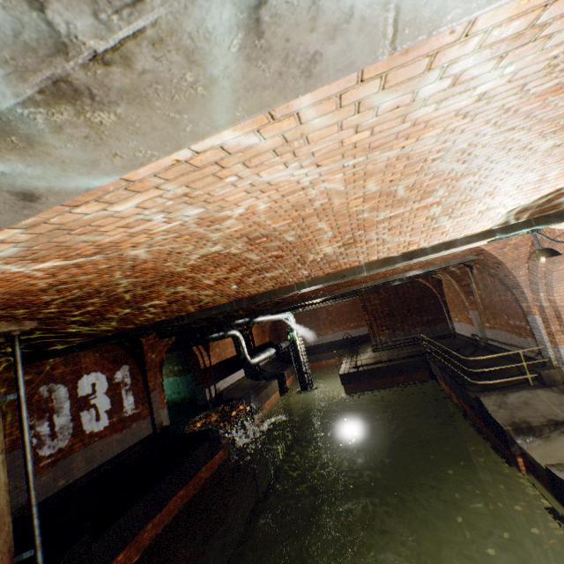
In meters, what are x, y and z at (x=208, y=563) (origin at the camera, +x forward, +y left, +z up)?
(9.55, 2.49, -9.54)

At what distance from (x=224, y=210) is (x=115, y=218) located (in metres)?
0.74

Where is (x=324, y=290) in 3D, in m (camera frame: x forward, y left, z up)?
(9.66, -1.46, -0.29)

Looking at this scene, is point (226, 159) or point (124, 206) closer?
point (226, 159)

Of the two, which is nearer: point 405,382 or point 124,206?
point 124,206

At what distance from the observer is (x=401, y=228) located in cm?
383

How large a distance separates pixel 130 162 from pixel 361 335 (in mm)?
29509

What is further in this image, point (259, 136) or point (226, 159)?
point (226, 159)

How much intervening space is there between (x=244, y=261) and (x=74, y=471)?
9517mm

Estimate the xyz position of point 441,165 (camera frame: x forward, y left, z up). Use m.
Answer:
(2.38, -1.34, 0.99)

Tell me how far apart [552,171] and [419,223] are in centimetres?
140

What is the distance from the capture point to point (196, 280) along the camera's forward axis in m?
4.25

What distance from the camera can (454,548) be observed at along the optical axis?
31.7 feet

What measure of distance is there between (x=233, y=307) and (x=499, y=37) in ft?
16.5

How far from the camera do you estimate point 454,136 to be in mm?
1881

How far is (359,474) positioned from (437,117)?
17813 millimetres

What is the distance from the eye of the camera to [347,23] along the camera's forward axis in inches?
19.6

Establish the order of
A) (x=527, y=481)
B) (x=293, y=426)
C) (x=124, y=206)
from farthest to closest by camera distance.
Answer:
(x=293, y=426) > (x=527, y=481) > (x=124, y=206)

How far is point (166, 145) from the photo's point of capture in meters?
0.69

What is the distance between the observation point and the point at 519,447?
7020 mm

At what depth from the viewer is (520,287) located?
8.41 m

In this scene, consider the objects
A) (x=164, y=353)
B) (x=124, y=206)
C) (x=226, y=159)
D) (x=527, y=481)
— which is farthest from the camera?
(x=164, y=353)

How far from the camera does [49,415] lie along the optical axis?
8.29m
